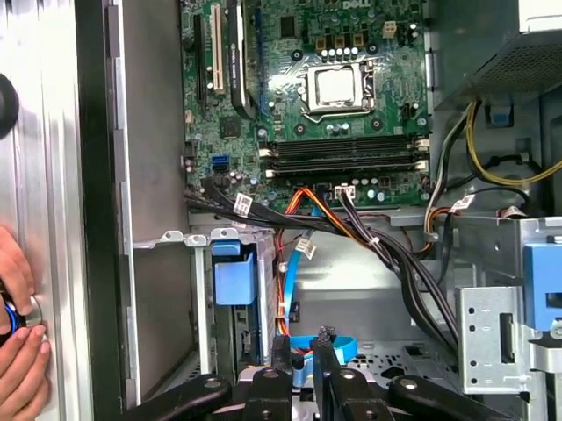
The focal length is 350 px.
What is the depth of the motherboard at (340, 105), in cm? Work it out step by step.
Actual span ≈ 24.3 cm
Edge pixels: (184, 105), (427, 105)
Span in pixels = 427 - 184 = 243 px
Depth = focal length · actual span / span in pixels = 350 · 24.3 / 243 = 35.0 cm
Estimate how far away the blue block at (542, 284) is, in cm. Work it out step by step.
Actual span ≈ 4.6 cm
Edge pixels: (542, 244), (542, 331)
Span in pixels = 331 - 244 = 87 px
Depth = focal length · actual span / span in pixels = 350 · 4.6 / 87 = 18.5 cm
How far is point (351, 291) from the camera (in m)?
0.362
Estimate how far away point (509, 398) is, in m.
0.206
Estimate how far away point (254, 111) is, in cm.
32.7
